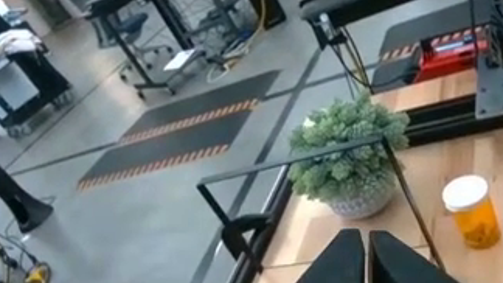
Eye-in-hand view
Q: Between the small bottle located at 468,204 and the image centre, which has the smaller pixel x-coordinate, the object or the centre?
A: the centre
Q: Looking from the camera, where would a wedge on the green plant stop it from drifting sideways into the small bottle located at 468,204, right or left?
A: right
